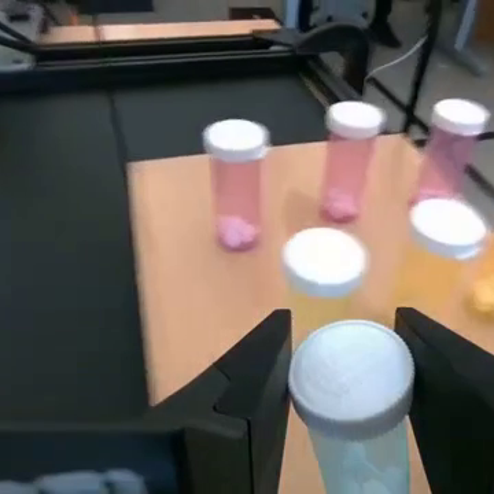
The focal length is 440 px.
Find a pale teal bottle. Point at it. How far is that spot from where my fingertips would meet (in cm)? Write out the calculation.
Where the fingertips would meet: pixel (341, 324), depth ~ 10.9 cm
Pale teal bottle: pixel (353, 460), depth ~ 9.2 cm
Forward = object depth - fingertip depth = 9.2 - 10.9 = -1.7 cm
Right of the fingertips ~ 0.1 cm
Down from the fingertips ~ 2.5 cm
Distance = sqrt(forward**2 + right**2 + down**2) = sqrt((-1.7)**2 + 0.1**2 + 2.5**2) = 3.0 cm
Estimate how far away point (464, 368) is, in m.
0.072
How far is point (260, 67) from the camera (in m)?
0.492
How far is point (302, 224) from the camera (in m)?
0.250
